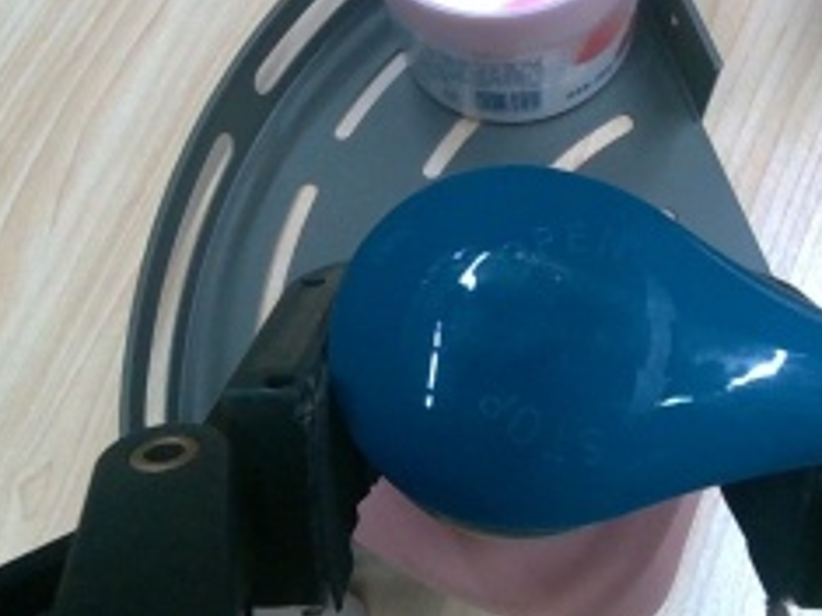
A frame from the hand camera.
Input: how wide would u say the glossy blue cap at pixel (x=582, y=376) is
(in centimeters)
Output: 3.5 centimetres
Input: real length of the glossy blue cap at pixel (x=582, y=376)? (in centimeters)
Output: 4.9 centimetres
Input: How far back from the lens is the slotted dark tray at pixel (x=323, y=138)? (in centimeters)
Output: 29.9 centimetres
